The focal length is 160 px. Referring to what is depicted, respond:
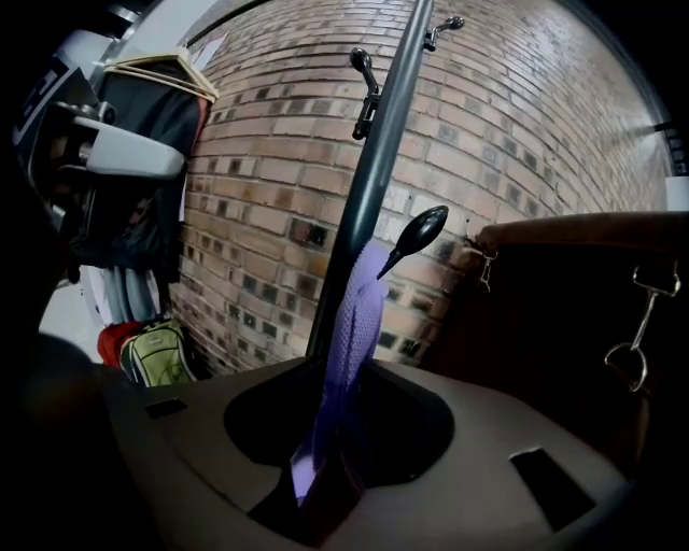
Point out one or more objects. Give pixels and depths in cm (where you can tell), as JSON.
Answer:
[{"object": "green backpack", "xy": [158, 353]}, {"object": "black hook", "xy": [417, 231], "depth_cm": 10.5}]

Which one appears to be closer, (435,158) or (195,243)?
(435,158)

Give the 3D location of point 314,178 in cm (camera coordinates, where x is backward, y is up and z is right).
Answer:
(-32.7, 21.5, -6.9)

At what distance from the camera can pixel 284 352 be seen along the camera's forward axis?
456 millimetres

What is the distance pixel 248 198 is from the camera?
36.8cm

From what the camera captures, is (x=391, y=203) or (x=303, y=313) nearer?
(x=391, y=203)

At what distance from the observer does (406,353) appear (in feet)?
1.25

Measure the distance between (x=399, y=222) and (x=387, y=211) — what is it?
0.03 meters

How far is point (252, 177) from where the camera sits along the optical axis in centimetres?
35.2

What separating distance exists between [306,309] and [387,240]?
0.840 feet

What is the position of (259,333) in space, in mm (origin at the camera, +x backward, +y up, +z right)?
(-458, -180, -267)

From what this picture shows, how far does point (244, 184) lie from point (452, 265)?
1.792ft

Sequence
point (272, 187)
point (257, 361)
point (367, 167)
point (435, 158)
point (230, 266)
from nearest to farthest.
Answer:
1. point (367, 167)
2. point (435, 158)
3. point (272, 187)
4. point (230, 266)
5. point (257, 361)

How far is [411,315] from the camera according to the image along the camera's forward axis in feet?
1.17

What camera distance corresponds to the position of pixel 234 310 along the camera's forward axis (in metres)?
0.46

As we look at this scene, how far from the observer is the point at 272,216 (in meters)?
0.37

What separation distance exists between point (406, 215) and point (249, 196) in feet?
1.28

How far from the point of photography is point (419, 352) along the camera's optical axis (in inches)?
14.73
